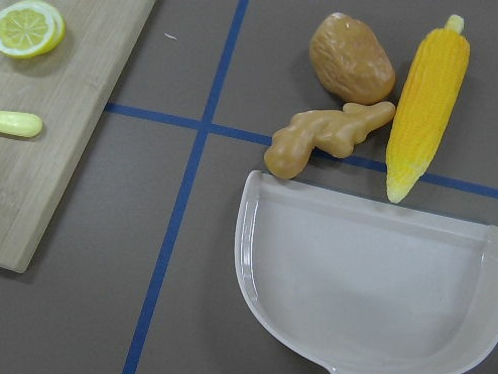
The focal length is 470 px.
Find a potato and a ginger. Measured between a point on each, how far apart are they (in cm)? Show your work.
Potato: pixel (351, 63), depth ≈ 42.2 cm
Ginger: pixel (331, 130), depth ≈ 42.1 cm
Gap across the image ≈ 6.4 cm
Depth gap = 42.2 - 42.1 = 0.1 cm
Total distance = √(gap across the image² + depth gap²) = √(6.4² + 0.1²) = 6.4 cm
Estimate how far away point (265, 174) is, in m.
0.428
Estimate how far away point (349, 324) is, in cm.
39.5
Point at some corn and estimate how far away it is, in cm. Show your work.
Location: (439, 68)
Opposite edges: (399, 99), (449, 117)
Size in the image = √((449 - 399)² + (117 - 99)²) = 53 px
True size ≈ 4.7 cm
Depth = focal length · true size / size in the image = 470 · 4.7 / 53 = 41.7 cm
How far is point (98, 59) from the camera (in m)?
0.440
